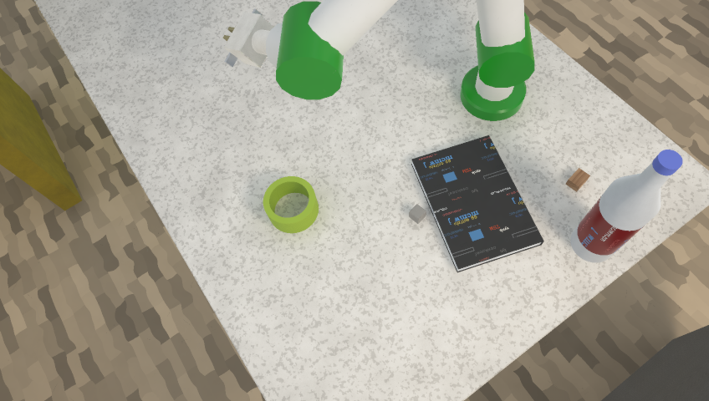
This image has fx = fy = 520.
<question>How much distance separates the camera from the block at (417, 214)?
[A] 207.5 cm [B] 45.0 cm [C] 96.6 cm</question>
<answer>[C] 96.6 cm</answer>
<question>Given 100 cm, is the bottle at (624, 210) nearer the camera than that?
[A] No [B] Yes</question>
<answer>[B] Yes</answer>
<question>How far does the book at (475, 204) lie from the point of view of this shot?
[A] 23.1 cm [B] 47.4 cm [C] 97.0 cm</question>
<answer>[C] 97.0 cm</answer>
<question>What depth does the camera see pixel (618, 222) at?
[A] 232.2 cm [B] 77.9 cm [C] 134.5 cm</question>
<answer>[B] 77.9 cm</answer>
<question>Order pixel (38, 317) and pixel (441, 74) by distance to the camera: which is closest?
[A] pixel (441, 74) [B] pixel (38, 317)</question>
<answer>[A] pixel (441, 74)</answer>
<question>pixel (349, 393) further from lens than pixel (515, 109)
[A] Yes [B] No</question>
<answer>[B] No</answer>
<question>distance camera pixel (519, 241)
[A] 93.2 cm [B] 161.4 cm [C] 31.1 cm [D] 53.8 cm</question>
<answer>[A] 93.2 cm</answer>
